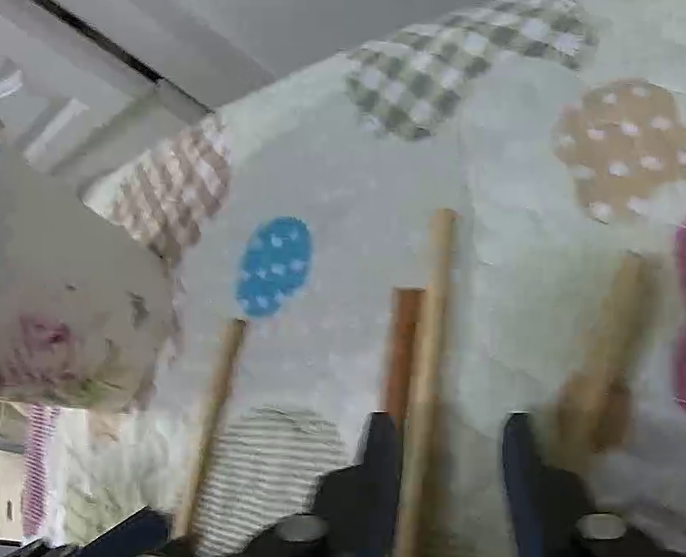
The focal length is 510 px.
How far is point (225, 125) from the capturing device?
0.852ft

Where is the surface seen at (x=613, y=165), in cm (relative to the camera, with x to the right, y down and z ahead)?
(7.7, -3.4, 13.2)

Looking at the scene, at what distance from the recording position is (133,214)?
30.2 centimetres

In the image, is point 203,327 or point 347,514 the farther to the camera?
point 203,327

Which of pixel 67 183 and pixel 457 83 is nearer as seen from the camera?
pixel 457 83

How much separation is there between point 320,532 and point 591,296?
0.092m

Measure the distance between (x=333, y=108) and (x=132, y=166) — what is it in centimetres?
18.4

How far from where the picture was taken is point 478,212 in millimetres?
155

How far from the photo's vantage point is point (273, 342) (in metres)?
0.191

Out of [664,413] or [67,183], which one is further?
[67,183]

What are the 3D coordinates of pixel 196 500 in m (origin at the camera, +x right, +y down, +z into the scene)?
(-0.063, 0.089, 0.191)

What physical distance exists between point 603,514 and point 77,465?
29.1cm

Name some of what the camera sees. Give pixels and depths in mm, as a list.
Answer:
- darker brown chopstick (403, 343): 153 mm

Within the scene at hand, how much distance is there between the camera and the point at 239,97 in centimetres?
42.2

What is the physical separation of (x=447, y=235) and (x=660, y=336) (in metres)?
0.073

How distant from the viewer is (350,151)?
0.653 feet

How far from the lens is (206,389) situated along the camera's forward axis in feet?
0.679

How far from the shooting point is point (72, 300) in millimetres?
198
